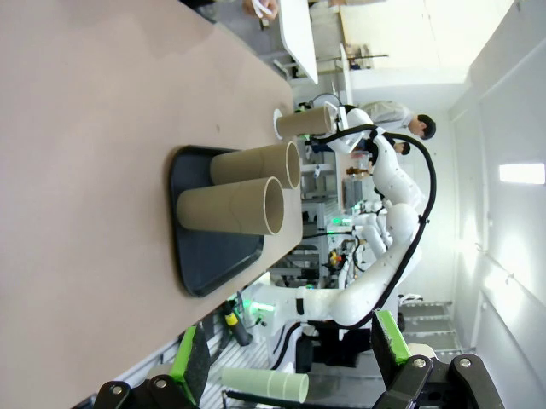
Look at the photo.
distance camera to the tray at (x=213, y=264)	59.1 cm.
distance camera to the spot at (x=299, y=305)	104.5 cm.
distance camera to the spot at (x=99, y=205)	33.9 cm.
distance camera to the spot at (x=467, y=77)	325.7 cm.
distance camera to the spot at (x=29, y=226)	24.3 cm.
distance camera to the spot at (x=543, y=158)	209.7 cm.
the spot at (x=235, y=241) vs the spot at (x=258, y=62) nearer	The spot at (x=235, y=241).
